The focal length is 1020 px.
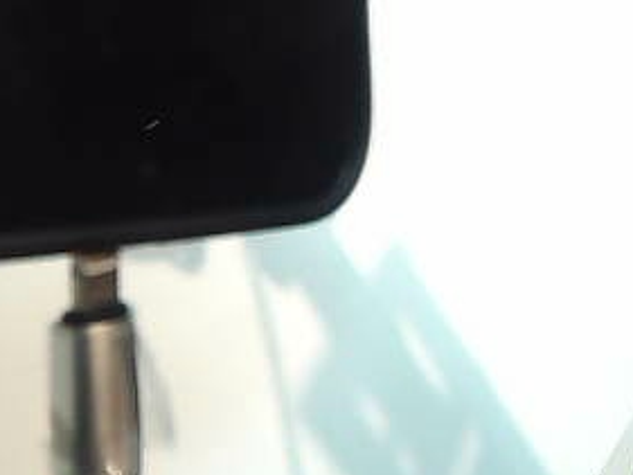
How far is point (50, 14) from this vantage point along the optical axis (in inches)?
3.61

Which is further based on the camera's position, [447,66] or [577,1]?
[577,1]

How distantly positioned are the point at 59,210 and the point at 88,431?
0.023 meters

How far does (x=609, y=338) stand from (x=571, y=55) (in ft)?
0.646

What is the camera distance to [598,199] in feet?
1.898

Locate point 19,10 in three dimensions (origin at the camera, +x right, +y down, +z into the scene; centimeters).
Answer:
(-2.7, -2.1, 8.9)

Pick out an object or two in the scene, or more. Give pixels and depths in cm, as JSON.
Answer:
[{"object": "charging port", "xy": [95, 239], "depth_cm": 9.4}, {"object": "silvery plug", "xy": [95, 417], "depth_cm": 9.9}]

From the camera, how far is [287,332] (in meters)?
0.308

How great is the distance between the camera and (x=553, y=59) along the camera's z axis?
60.3 cm

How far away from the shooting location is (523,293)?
1.496ft

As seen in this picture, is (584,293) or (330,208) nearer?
(330,208)

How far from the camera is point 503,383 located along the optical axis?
410 mm

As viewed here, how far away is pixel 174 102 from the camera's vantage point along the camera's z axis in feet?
0.336

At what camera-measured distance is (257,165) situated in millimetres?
110

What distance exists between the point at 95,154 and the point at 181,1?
2.0cm

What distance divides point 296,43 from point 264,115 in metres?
0.010

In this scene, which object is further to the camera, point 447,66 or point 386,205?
point 447,66

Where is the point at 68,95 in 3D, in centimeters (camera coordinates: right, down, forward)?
(-2.3, -1.3, 9.3)
